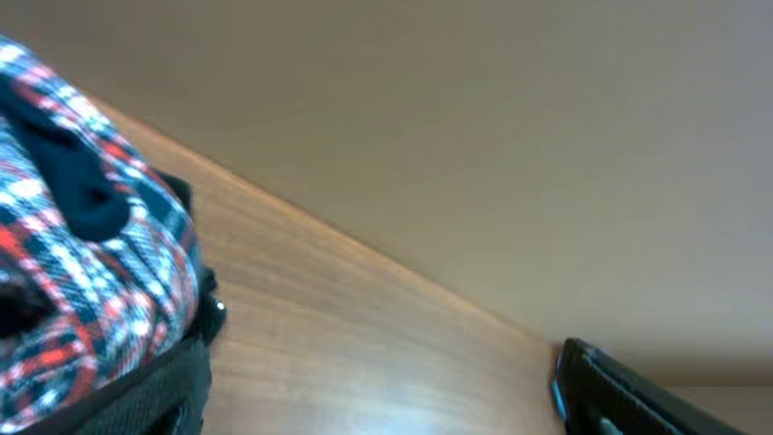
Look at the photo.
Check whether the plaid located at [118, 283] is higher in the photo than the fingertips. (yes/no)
yes
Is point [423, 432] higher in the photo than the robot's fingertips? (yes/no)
no
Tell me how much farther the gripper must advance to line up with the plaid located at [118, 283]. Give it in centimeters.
8.0
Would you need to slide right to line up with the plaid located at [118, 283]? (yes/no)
no
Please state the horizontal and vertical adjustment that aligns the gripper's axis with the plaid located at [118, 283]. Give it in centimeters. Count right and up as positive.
[-12.6, -3.6]
